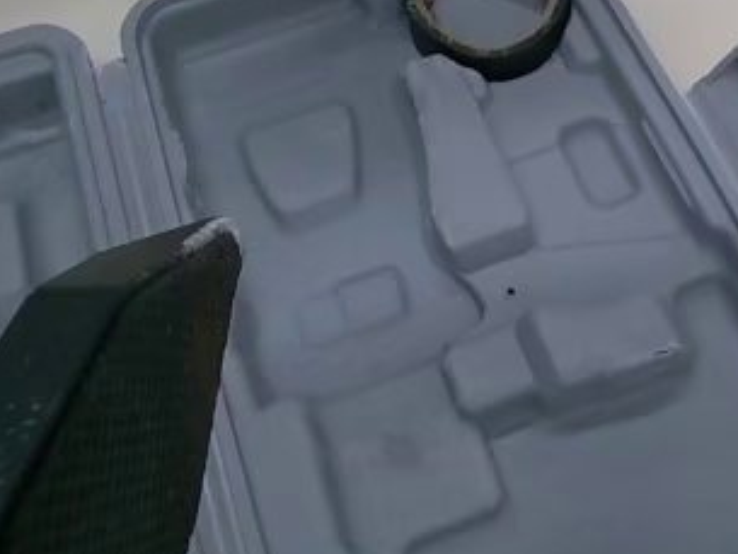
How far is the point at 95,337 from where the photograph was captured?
2.80 inches

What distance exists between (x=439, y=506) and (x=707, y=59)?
135 millimetres

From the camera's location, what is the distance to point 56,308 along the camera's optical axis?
0.246 feet

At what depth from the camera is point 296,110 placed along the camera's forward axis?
23.9cm

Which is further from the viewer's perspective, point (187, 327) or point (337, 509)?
point (337, 509)

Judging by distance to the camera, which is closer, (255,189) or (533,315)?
(533,315)

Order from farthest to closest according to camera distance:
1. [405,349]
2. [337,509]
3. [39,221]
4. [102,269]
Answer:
[39,221]
[405,349]
[337,509]
[102,269]

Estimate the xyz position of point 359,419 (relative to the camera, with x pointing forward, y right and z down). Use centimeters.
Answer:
(20.1, -0.1, 2.9)

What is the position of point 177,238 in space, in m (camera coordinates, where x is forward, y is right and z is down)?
(0.094, -0.018, -0.004)

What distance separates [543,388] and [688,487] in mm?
36

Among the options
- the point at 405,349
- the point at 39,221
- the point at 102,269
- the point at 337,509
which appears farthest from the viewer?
the point at 39,221

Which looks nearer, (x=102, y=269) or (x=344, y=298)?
(x=102, y=269)

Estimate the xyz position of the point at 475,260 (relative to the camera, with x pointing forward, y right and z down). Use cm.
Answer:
(20.7, 2.4, -0.4)

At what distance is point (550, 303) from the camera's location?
203 millimetres

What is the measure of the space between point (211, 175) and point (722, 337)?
12.5 centimetres

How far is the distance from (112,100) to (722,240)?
0.14 meters

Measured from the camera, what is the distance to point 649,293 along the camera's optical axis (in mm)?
200

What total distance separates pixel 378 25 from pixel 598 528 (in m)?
0.14

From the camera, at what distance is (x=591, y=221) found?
0.21 meters

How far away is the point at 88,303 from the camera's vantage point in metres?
0.07

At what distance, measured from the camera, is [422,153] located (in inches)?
8.97

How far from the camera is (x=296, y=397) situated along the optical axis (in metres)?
0.21

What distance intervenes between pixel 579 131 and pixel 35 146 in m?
0.14
